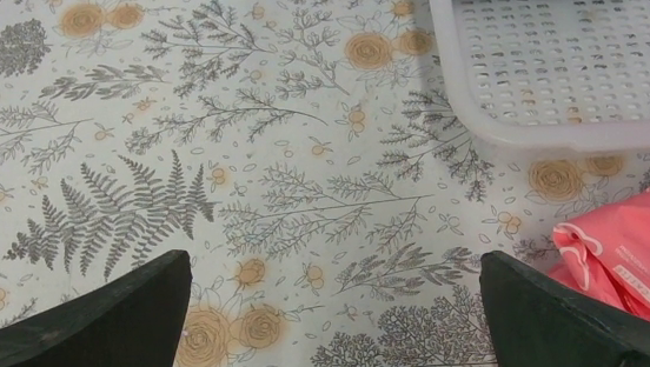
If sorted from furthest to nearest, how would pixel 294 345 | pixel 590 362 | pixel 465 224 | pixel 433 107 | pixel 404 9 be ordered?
pixel 404 9
pixel 433 107
pixel 465 224
pixel 294 345
pixel 590 362

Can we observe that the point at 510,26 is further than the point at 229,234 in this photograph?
Yes

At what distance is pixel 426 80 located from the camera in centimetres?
41.8

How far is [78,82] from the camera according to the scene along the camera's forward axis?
1.447 ft

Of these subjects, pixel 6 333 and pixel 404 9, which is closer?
pixel 6 333

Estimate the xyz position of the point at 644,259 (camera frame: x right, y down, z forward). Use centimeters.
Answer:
(16.6, 4.0, 25.9)

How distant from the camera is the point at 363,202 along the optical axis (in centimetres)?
37.7

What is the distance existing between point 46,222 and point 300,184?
19.5cm

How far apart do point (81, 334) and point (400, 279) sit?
28.3 centimetres

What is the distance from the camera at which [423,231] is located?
365 millimetres

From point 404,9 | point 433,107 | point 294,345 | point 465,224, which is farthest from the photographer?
point 404,9

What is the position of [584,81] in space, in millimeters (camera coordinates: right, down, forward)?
(207, -81, 403)

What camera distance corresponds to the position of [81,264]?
1.220ft

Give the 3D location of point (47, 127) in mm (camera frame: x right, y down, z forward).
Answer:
(-228, -46, 424)

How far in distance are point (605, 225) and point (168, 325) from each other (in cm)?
23.3

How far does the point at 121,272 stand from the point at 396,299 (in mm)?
196

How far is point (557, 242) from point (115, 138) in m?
0.334

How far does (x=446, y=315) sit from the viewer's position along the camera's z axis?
1.110 feet

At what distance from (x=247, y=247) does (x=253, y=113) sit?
0.371 feet

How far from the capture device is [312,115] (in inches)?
16.20

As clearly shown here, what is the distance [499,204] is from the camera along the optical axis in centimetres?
36.9

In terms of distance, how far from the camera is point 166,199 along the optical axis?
1.277 ft
